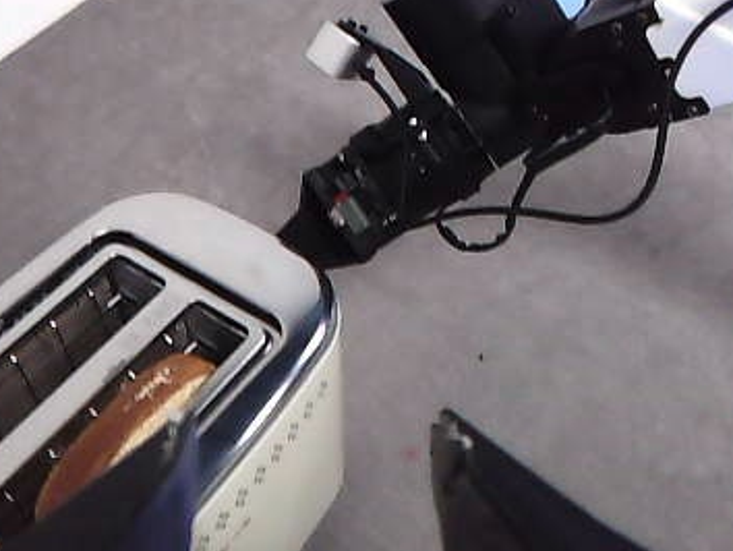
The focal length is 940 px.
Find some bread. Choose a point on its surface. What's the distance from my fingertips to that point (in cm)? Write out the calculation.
Where the fingertips would meet: at (315, 443), depth ≈ 13.3 cm
Bread: at (164, 386), depth ≈ 42.3 cm
Ahead = object depth - fingertip depth = 42.3 - 13.3 = 29.0 cm
Right of the fingertips ≈ -6.8 cm
Down from the fingertips ≈ 3.3 cm
Straight-line distance = sqrt(ahead^2 + right^2 + down^2) = sqrt(29.0^2 + (-6.8)^2 + 3.3^2) = 30.0 cm
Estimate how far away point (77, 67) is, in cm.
88.0
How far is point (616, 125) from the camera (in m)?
0.518
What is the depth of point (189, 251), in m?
0.477
